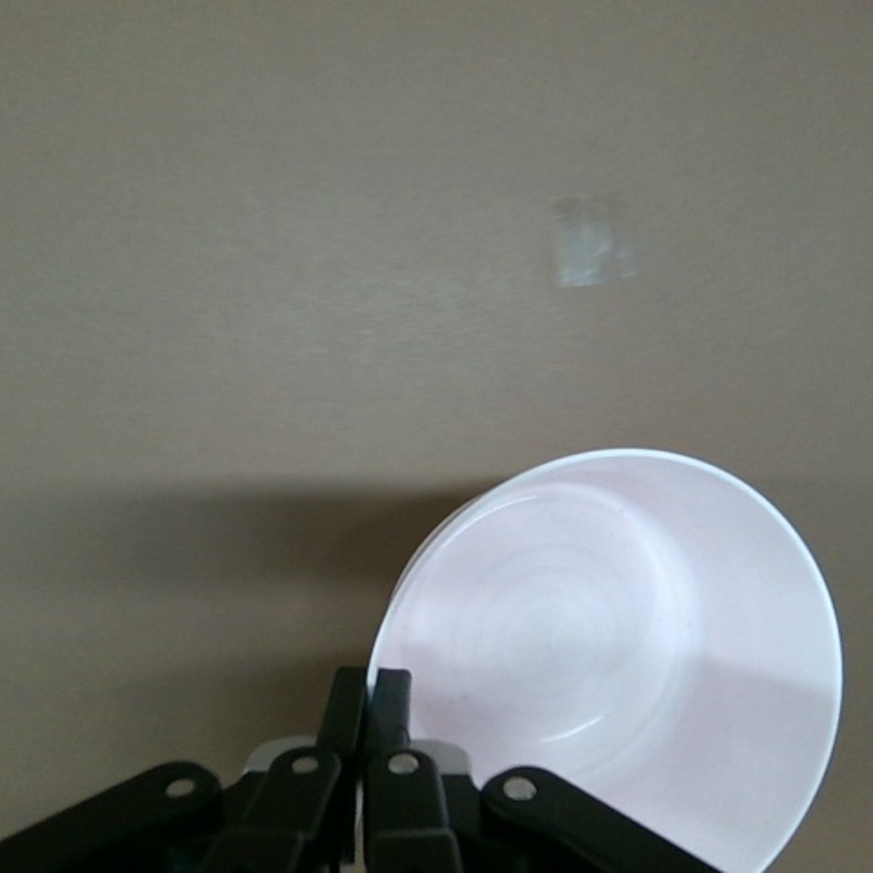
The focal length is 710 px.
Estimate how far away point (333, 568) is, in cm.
23.2
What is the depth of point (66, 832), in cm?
9.8
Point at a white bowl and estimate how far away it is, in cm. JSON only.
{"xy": [617, 622], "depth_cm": 21.0}
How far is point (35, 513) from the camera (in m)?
0.226
